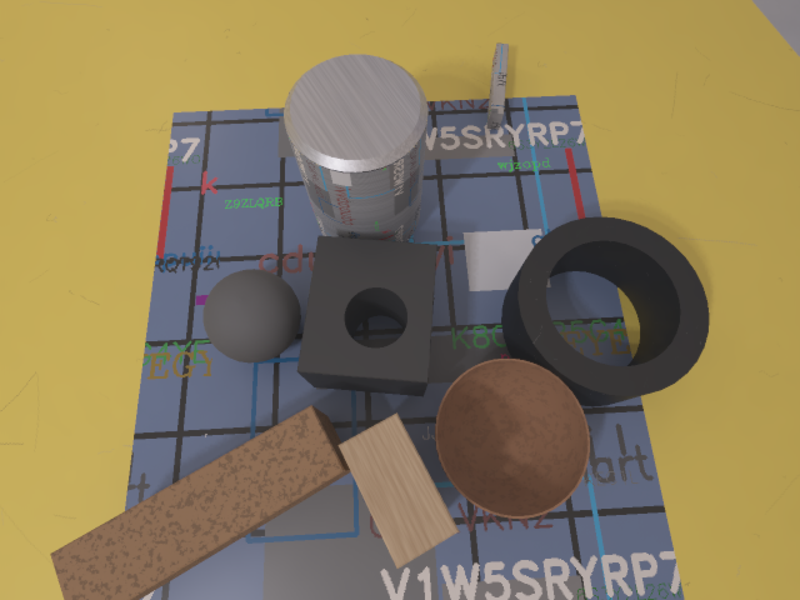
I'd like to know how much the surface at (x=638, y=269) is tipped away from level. roughly 90°
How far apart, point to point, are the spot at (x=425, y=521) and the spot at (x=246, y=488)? roughly 3.4 inches
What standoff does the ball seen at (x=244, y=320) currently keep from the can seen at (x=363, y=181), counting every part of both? roughly 1.7 inches
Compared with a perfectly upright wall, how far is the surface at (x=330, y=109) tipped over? roughly 90°
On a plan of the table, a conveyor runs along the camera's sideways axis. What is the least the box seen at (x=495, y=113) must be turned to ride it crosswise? roughly 7°
